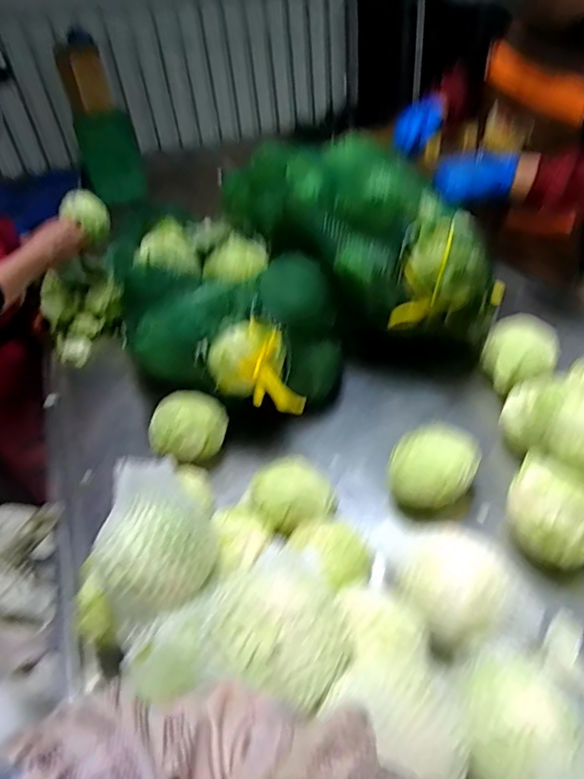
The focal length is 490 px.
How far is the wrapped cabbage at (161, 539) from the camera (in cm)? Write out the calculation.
Endpoints: (143, 459), (143, 620)
Physical size ≈ 17.2 cm
Size in the image = 620 − 459 = 161 px
Distance from the camera = focal length × physical size ÷ size in the image = 490 × 17.2 ÷ 161 = 52.3 cm
